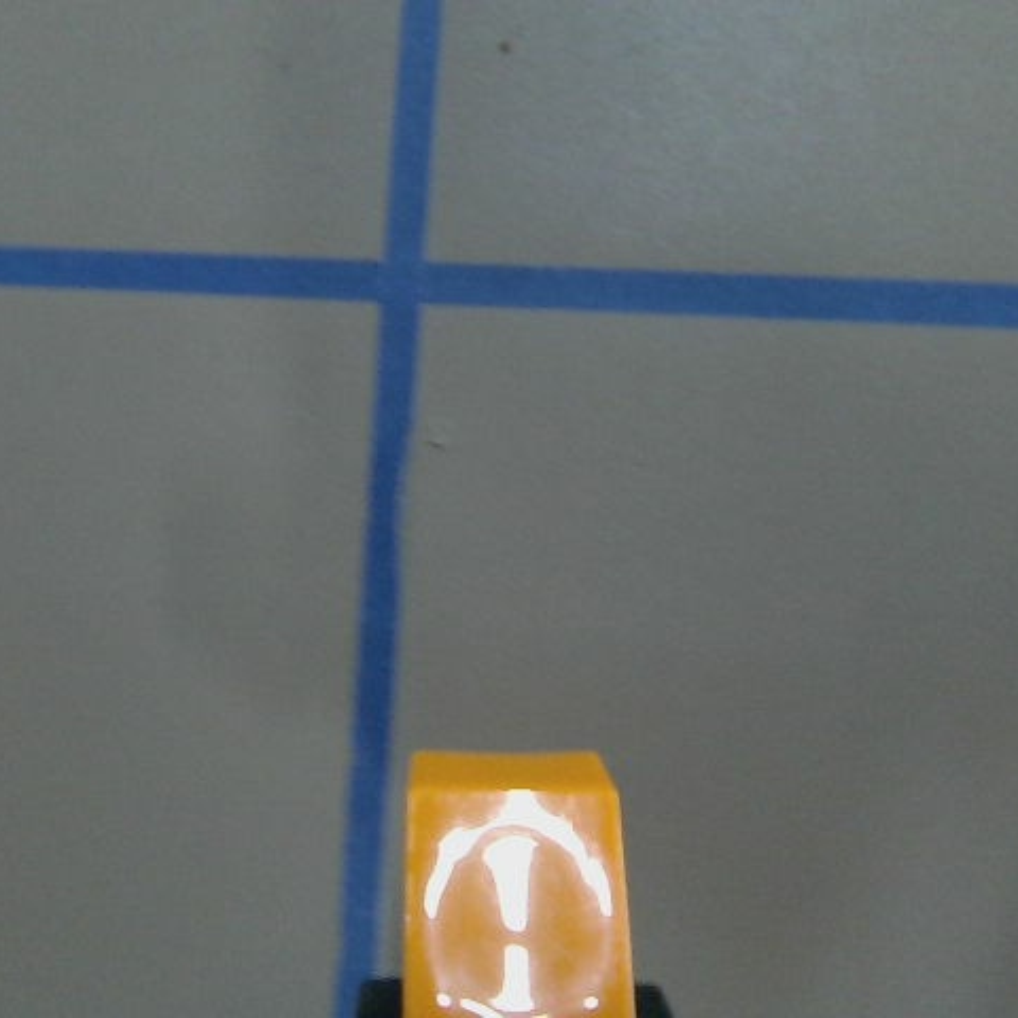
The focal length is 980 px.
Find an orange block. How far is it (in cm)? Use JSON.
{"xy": [516, 874], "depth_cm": 13.5}
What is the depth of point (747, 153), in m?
0.226
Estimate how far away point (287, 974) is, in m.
0.233
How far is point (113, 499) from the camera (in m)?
0.244
